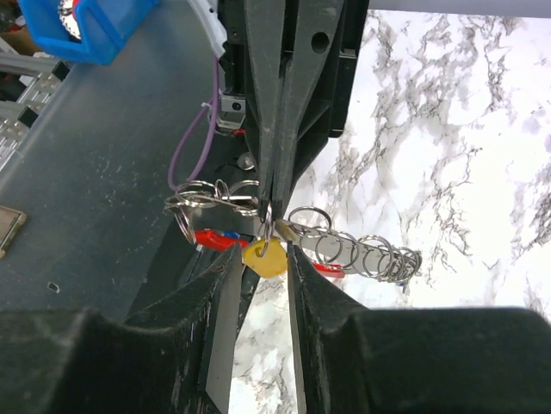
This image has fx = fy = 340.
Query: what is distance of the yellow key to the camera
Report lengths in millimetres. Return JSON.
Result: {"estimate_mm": 172}
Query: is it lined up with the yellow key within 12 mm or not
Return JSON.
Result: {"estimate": false}
